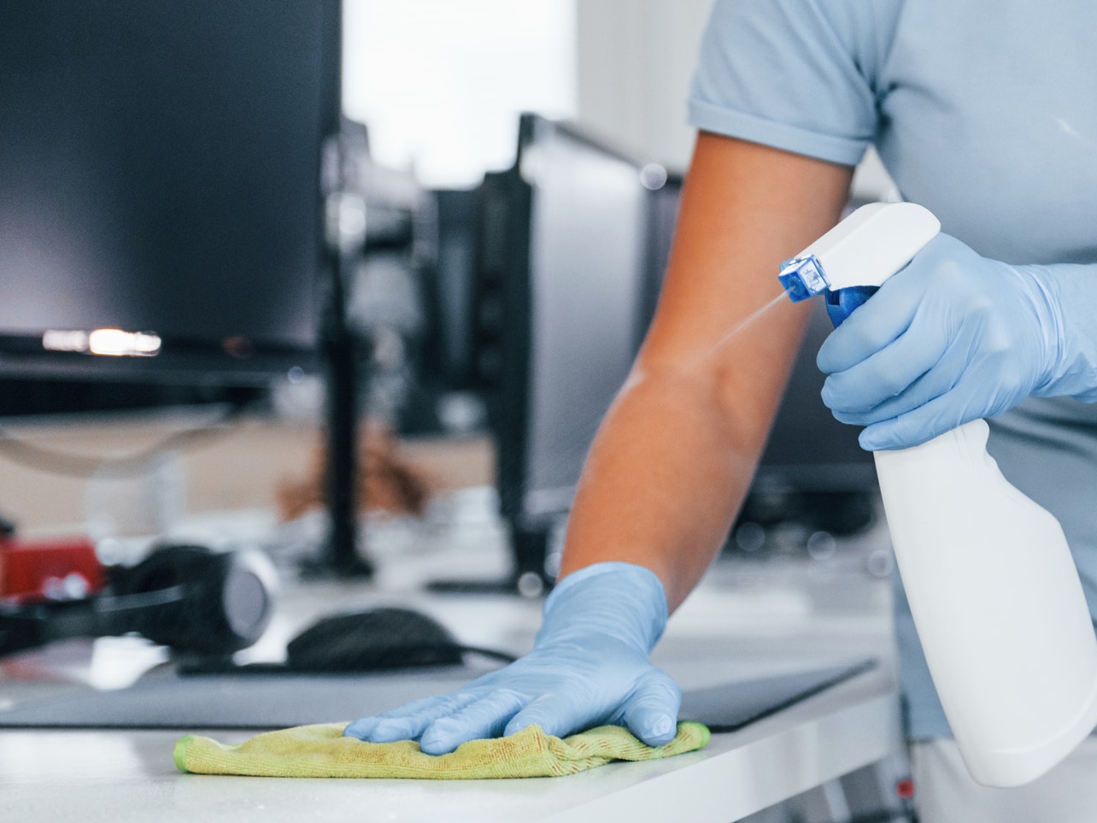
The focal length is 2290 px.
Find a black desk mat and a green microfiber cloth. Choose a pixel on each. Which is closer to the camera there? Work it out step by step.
Black desk mat: at (353, 699), depth: about 127.0 cm
Green microfiber cloth: at (414, 764), depth: about 104.2 cm
Depths: 104.2 < 127.0
Answer: green microfiber cloth
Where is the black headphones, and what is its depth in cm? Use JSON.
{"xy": [144, 607], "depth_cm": 151.2}
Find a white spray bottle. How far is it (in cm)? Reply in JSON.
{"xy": [968, 550], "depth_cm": 107.6}
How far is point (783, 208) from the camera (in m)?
1.355
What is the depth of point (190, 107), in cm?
153.8
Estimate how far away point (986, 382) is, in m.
1.090
